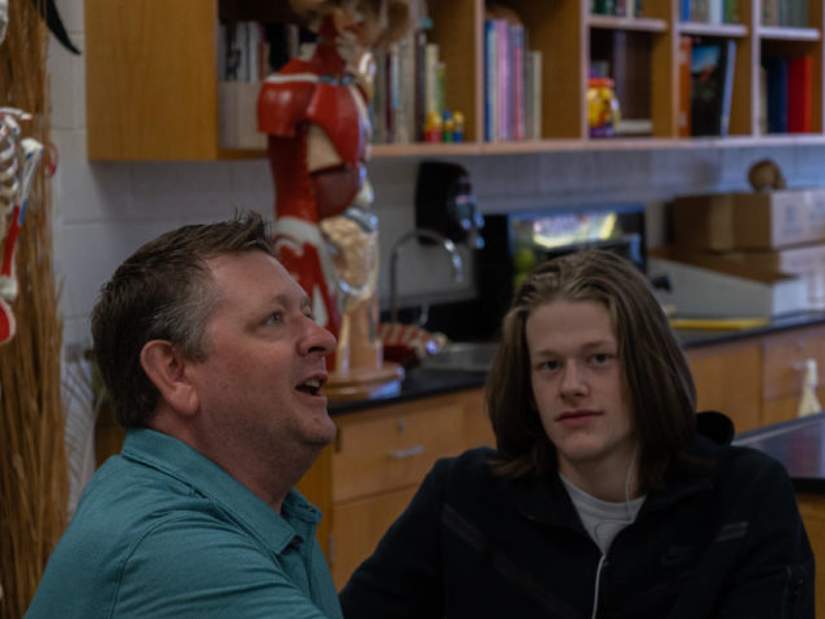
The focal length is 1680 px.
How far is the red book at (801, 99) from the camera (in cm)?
613.3
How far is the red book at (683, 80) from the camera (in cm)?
554.3
